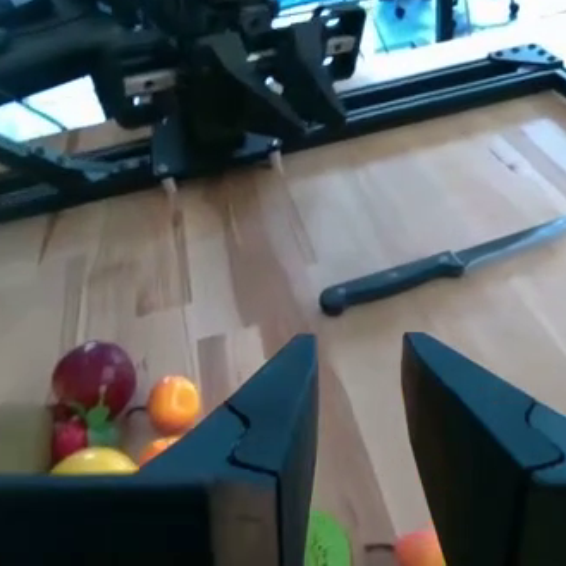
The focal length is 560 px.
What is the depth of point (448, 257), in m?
0.405
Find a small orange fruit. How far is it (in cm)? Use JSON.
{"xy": [172, 399], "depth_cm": 32.5}
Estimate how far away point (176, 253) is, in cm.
46.8
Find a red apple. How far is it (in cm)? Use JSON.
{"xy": [95, 370], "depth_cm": 32.7}
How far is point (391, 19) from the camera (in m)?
3.177
